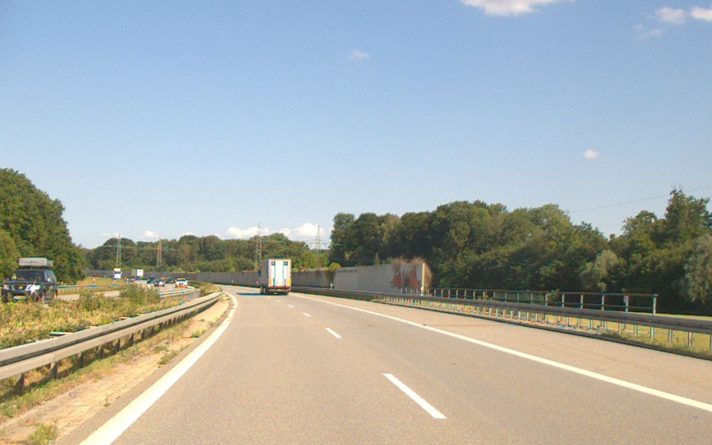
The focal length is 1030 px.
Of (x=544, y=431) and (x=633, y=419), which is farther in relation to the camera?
(x=633, y=419)

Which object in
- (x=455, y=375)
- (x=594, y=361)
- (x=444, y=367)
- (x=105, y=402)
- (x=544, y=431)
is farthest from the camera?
(x=594, y=361)

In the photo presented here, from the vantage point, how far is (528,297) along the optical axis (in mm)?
45006

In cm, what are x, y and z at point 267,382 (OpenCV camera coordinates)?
(-137, 235, 1579)

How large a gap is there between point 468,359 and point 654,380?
4.89 metres

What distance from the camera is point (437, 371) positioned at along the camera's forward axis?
60.7 feet

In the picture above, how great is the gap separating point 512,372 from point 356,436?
849cm

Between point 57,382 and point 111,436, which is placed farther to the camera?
point 57,382

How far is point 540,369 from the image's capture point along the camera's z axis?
1906 cm

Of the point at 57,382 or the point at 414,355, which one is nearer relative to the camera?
the point at 57,382

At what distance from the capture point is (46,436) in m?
9.74

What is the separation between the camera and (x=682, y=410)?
12.9 meters

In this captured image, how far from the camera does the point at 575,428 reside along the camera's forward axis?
1105 cm

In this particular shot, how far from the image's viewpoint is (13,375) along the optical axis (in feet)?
35.5

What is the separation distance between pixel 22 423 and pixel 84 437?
5.28 ft

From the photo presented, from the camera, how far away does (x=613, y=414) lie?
12396mm

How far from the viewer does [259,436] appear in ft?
33.5

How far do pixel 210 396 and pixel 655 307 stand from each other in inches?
788

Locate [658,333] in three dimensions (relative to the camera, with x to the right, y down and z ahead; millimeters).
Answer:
(8294, 2923, 28712)

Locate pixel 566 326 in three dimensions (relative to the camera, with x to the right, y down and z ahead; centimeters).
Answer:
(697, 328, 3445)

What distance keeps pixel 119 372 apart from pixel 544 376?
23.7 ft

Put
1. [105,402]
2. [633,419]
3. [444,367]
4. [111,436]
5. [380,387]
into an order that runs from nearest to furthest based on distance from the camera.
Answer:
[111,436] → [633,419] → [105,402] → [380,387] → [444,367]

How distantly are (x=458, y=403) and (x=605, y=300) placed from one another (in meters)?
23.2
